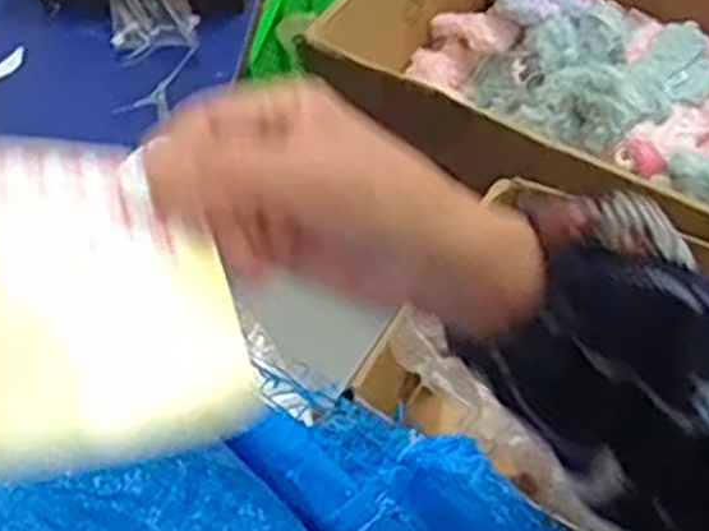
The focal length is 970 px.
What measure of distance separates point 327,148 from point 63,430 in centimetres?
12.2

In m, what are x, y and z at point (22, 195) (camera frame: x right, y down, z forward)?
(-0.105, -0.022, 0.304)

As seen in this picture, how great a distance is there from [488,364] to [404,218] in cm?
6.9

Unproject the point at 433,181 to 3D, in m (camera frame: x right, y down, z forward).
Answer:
(0.028, -0.029, 0.338)

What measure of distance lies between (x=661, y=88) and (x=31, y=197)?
993mm

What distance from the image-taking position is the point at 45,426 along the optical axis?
0.271 m

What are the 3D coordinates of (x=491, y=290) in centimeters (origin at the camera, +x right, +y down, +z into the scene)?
(4.9, 0.9, 34.7)

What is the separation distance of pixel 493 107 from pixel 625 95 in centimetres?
21.2

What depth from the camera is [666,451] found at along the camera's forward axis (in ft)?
1.199

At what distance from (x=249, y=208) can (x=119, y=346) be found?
6.5 cm

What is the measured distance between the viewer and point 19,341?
0.283 meters

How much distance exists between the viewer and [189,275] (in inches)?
12.32

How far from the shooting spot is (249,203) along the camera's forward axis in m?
0.322

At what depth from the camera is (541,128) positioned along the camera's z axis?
113.2 cm

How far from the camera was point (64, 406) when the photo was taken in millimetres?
277

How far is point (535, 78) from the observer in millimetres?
1242

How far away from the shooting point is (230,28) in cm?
66.5
